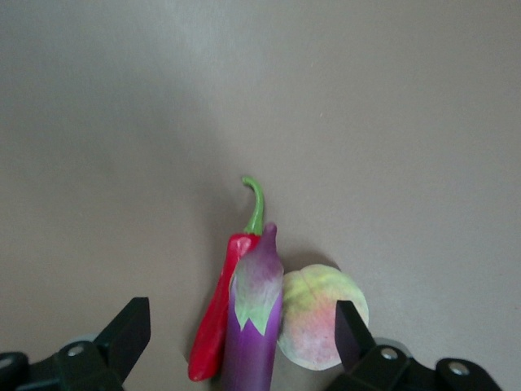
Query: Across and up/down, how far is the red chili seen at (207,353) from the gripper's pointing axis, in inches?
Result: left 1.3, down 2.6
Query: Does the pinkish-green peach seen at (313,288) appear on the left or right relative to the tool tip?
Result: right
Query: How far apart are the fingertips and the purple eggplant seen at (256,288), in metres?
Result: 0.027
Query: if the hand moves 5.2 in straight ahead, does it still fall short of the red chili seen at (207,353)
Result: No.
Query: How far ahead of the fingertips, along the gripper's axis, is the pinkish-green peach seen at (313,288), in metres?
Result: 0.056
